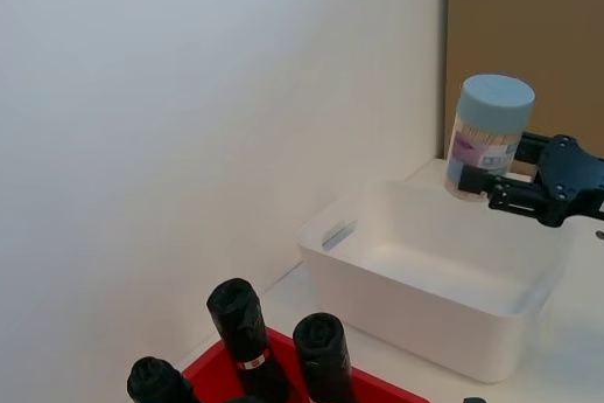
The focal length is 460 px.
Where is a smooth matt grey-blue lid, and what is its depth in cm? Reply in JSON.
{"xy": [494, 103], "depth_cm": 31.1}
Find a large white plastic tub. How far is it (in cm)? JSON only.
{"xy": [446, 276], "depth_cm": 66.3}
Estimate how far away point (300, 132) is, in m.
0.651
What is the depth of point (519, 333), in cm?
44.6
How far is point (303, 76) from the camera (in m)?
0.624
